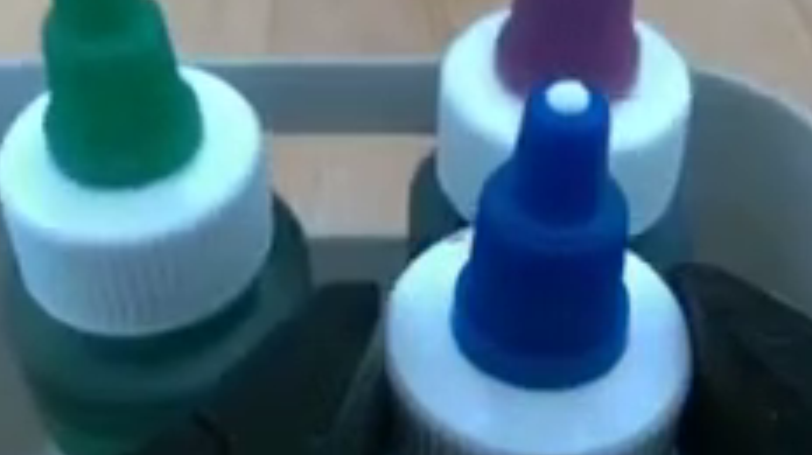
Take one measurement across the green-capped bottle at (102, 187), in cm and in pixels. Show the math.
Physical span ≈ 2.6 cm
Edges: (7, 224), (259, 127)
Apparent span = √((259 − 7)² + (224 − 127)²) = 270 px
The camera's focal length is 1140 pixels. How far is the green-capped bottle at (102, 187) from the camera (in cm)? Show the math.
Distance = focal length × physical span ÷ apparent span = 1140 × 2.6 ÷ 270 = 11.0 cm
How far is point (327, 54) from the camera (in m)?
0.288
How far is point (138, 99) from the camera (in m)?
0.107
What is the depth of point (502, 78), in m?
0.122
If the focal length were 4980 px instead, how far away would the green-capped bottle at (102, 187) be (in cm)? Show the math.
Distance = focal length × physical span ÷ apparent span = 4980 × 2.6 ÷ 270 = 48.0 cm
